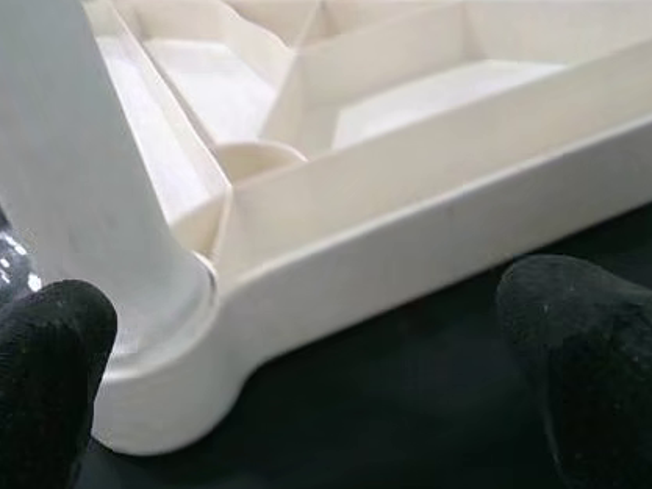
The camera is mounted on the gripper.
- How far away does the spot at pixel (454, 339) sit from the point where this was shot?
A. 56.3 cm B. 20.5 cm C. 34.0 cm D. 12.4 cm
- B
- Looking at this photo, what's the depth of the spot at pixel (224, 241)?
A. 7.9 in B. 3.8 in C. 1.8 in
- A
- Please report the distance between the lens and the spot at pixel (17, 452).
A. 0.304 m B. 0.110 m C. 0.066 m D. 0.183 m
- C
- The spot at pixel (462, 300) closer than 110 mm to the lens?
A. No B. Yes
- A
